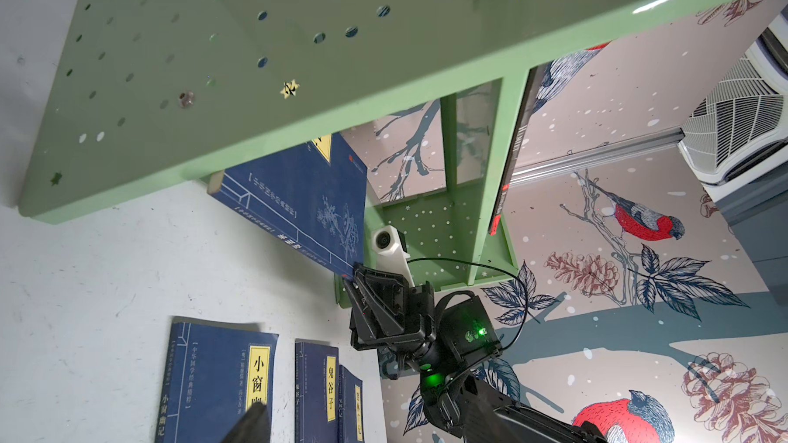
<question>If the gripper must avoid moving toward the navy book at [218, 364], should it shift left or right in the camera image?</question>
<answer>right</answer>
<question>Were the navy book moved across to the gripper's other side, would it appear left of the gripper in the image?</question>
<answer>no</answer>
